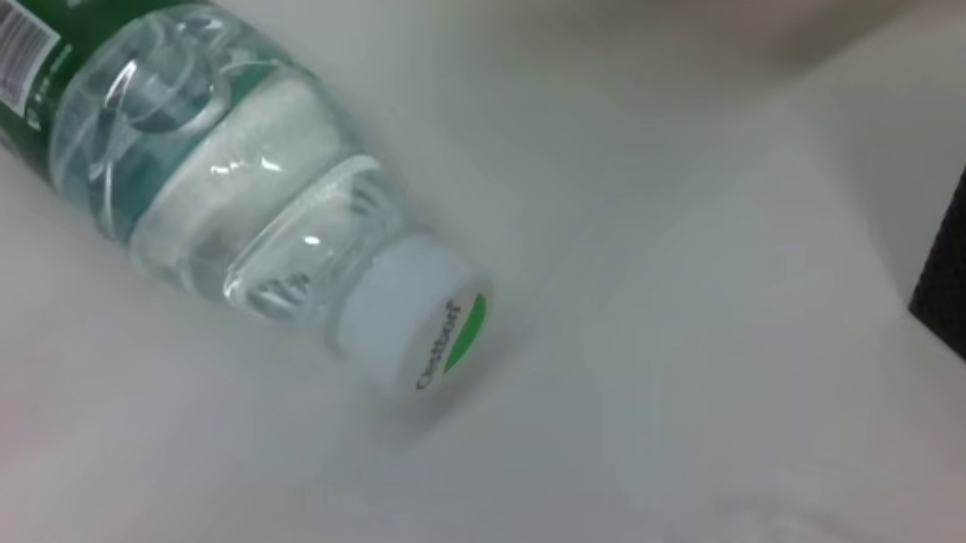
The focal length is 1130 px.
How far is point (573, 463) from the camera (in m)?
0.250
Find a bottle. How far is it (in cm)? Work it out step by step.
Pixel: (206, 152)
Edges: (101, 232), (270, 42)
Span in pixels = √((270 - 101)² + (232 - 42)²) = 254 px
Actual span ≈ 5.7 cm
Depth = focal length × actual span / span in pixels = 1130 × 5.7 / 254 = 25.4 cm
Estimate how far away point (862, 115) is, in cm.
29.1
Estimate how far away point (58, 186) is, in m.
0.259
